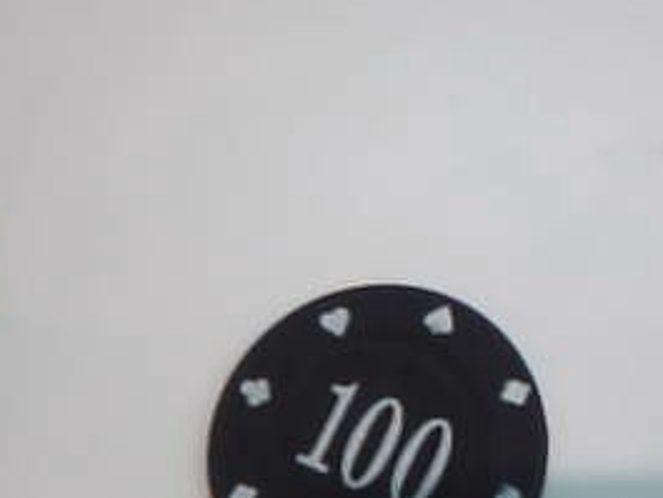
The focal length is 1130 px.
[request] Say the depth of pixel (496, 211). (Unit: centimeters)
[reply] about 13.5 centimeters
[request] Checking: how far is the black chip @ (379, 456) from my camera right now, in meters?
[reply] about 0.124 meters
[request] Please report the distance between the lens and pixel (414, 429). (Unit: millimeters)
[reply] about 125 millimeters
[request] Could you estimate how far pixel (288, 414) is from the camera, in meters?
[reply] about 0.129 meters
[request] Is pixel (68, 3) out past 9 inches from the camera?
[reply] no
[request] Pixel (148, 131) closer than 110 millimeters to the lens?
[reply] no
